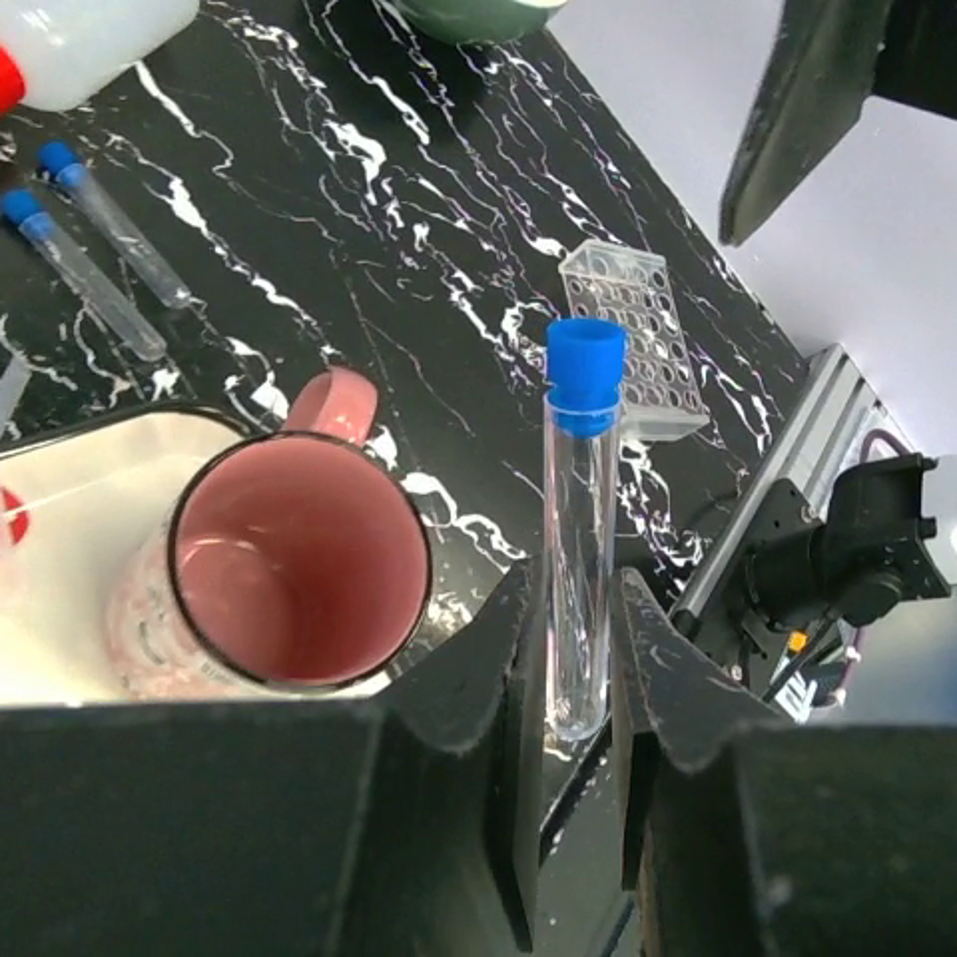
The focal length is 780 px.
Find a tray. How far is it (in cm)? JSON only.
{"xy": [96, 487], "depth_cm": 32.2}
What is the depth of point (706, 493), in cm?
57.5
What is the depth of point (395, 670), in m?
0.380
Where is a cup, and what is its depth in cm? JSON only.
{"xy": [282, 579], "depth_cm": 34.8}
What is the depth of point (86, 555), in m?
0.312
